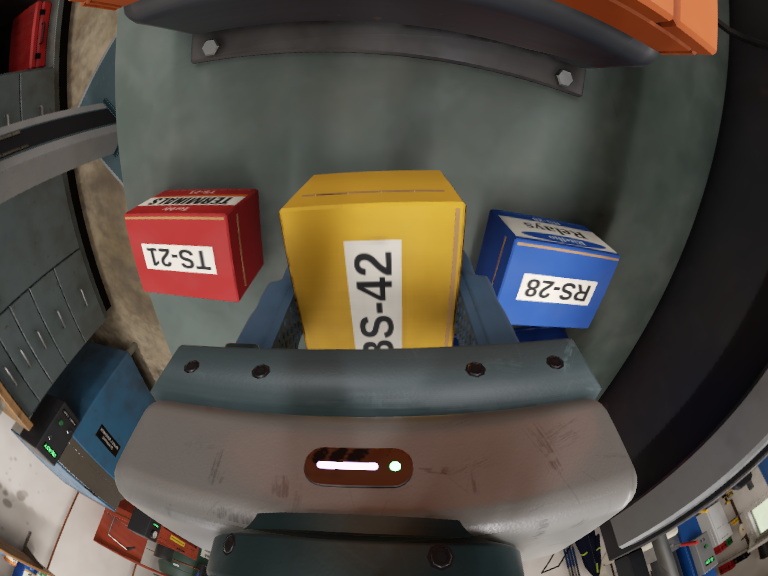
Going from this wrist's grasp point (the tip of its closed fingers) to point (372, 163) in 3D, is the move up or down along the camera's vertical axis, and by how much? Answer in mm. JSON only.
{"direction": "up", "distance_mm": 75}

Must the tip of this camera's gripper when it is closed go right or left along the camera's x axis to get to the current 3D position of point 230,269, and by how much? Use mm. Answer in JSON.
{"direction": "left", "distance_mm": 97}

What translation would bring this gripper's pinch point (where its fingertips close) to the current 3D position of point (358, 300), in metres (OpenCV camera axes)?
(-0.007, 0.016, -0.040)

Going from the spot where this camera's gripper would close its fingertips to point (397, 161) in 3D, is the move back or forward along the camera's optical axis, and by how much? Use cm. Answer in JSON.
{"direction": "forward", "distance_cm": 4.7}

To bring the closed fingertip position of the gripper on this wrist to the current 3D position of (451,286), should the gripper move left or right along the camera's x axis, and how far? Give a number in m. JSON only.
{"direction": "right", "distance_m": 0.028}

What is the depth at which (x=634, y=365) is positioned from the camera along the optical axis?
30.7 cm

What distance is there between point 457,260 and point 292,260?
0.198 feet

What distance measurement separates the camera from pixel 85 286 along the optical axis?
115.5cm

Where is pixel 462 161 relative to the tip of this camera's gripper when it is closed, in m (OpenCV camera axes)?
(0.057, -0.077, 0.045)

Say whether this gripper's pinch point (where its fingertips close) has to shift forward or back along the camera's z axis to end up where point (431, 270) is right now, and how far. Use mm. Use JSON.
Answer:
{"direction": "back", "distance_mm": 46}

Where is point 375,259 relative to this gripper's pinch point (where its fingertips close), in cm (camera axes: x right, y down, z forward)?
(-0.1, 0.1, -4.9)

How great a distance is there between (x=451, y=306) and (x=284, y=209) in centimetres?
7.3

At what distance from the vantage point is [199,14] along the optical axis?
0.102m

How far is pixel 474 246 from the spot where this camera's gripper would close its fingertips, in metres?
0.110

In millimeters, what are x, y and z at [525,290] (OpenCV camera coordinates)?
(92, 2, 198)

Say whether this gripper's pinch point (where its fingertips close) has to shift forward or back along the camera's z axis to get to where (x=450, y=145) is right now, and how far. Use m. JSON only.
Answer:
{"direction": "forward", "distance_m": 0.039}

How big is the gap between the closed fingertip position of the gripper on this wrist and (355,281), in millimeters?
46

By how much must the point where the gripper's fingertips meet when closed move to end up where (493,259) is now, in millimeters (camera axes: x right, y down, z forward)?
(78, -9, 51)

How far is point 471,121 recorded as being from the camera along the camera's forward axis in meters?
0.193

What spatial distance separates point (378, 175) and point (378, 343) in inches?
2.96
